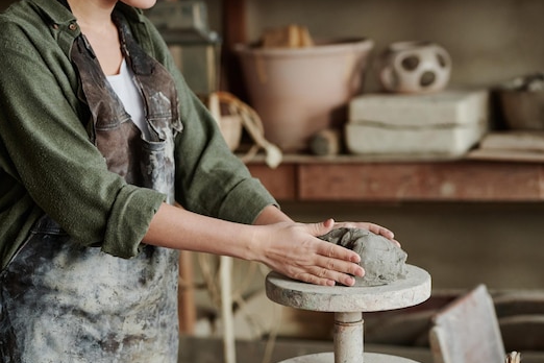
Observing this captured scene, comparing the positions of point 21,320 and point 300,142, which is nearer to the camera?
point 21,320

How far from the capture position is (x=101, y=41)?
77.3 inches

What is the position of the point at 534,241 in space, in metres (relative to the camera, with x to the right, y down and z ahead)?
(1.02, 0.23, 3.94)

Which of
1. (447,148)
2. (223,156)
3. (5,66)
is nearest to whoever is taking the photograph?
(5,66)

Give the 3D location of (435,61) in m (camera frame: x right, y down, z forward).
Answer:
(0.56, -0.42, 3.52)

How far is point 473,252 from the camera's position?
4018mm

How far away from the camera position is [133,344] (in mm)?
1989

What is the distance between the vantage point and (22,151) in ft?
5.81

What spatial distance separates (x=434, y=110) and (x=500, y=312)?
29.3 inches

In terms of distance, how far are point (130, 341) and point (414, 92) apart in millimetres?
1808

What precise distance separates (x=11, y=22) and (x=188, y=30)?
1500 mm

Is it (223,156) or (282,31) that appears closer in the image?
(223,156)

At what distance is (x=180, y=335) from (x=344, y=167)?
92cm

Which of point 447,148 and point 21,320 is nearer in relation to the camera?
point 21,320

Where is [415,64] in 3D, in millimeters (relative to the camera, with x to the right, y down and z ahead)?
(491, -402, 3494)

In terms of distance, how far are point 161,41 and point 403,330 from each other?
69.6 inches

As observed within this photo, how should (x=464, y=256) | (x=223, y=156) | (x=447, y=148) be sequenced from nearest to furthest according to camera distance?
(x=223, y=156) → (x=447, y=148) → (x=464, y=256)

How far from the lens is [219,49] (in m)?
3.68

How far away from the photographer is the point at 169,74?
80.9 inches

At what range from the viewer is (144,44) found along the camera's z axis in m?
2.07

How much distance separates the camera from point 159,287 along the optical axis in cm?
203

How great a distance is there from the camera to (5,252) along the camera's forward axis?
6.16ft

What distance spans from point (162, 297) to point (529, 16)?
227 centimetres
